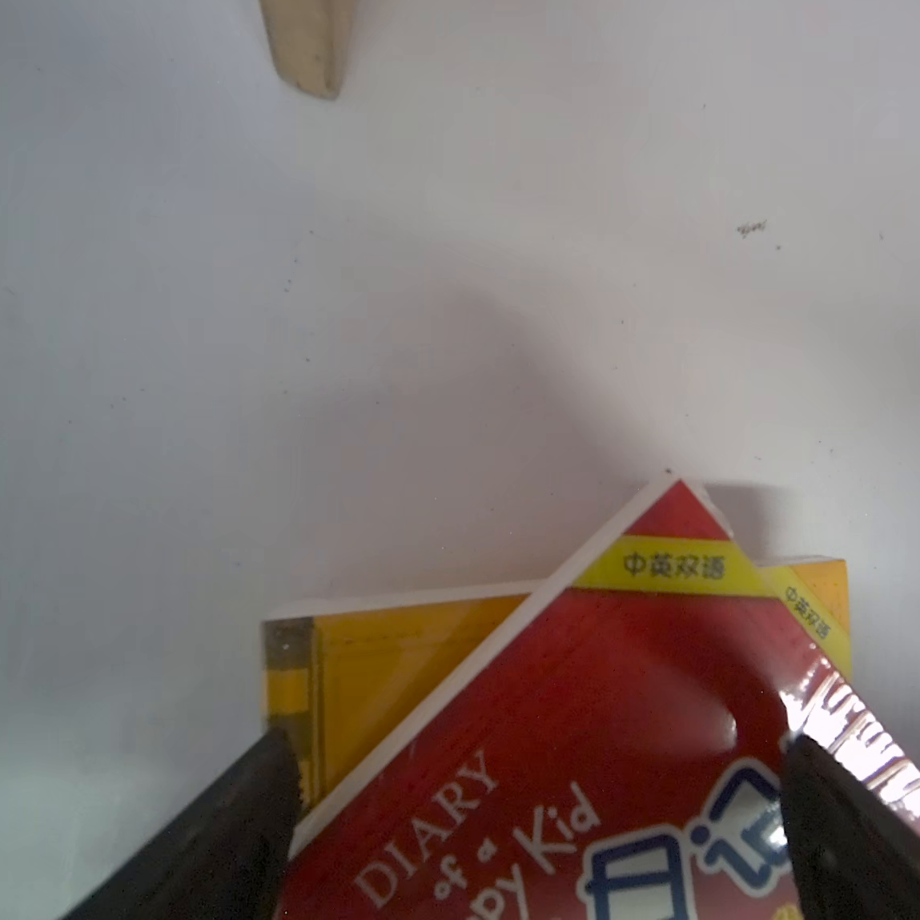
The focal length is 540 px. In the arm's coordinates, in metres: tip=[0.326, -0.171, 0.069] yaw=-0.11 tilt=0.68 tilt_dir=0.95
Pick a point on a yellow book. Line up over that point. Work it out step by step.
Yellow book: at (392, 667)
Going straight down, the gripper lands at: (525, 739)
Gap right in the image ≈ -0.022 m
Gap up in the image ≈ 0.011 m
Image right, in the arm's axes = (cos(yaw), sin(yaw)) = (cos(-0.11), sin(-0.11)) = (0.994, -0.110)
Image up, in the arm's axes = (-sin(yaw), cos(yaw)) = (0.110, 0.994)
Move = gap right * image right + gap up * image up = -0.022 * (0.994, -0.110) + 0.011 * (0.110, 0.994) = (-0.021, 0.013) m
New position = tip + move = (0.326, -0.171) + (-0.021, 0.013) = (0.305, -0.158) m
Length of the move = sqrt((-0.021)^2 + 0.013^2) = 0.025 m
Lined up before the move (within 0.02 m)? 0.025 >= 0.02, so no
